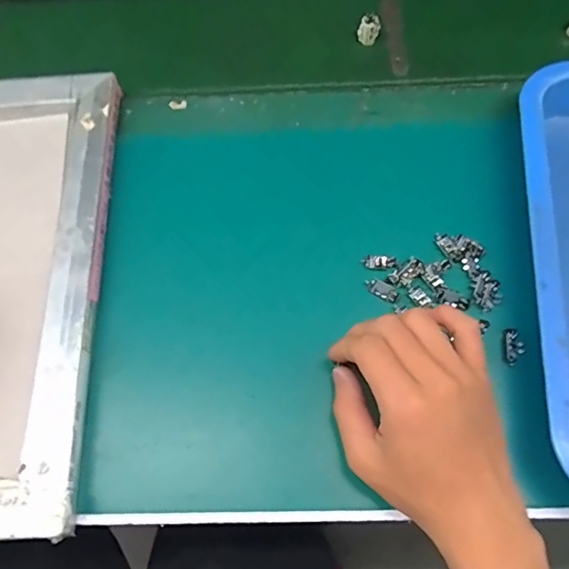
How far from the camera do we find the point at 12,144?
453 mm

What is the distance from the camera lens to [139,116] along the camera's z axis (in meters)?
0.462

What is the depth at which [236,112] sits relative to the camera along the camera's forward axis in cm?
45.8

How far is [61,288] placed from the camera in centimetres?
36.9

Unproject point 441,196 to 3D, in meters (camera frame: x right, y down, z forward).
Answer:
(0.125, -0.070, 0.406)

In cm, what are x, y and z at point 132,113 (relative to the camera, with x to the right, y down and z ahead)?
(-13.6, -15.3, 46.3)

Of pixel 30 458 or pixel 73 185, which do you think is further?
pixel 73 185

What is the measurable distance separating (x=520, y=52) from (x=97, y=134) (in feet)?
1.288

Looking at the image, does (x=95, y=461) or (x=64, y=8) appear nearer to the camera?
(x=95, y=461)

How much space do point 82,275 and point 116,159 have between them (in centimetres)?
11.7

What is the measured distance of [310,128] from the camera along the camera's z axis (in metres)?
0.443

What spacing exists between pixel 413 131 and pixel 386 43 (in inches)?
4.50

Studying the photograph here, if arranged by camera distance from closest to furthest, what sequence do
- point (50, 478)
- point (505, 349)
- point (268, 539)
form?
point (50, 478) → point (505, 349) → point (268, 539)

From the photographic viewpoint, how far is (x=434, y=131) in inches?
17.10

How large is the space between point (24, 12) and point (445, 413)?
0.544 m

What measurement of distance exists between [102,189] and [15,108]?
126 millimetres

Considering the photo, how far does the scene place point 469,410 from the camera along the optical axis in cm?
28.1

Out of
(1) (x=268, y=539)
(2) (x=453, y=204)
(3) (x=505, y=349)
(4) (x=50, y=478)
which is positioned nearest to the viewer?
(4) (x=50, y=478)

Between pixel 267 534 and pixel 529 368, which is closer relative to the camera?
pixel 529 368

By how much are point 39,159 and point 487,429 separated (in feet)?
1.343

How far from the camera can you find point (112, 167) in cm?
43.1

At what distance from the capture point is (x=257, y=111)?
1.497 ft

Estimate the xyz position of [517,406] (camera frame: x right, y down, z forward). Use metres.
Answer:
(0.160, 0.084, 0.346)
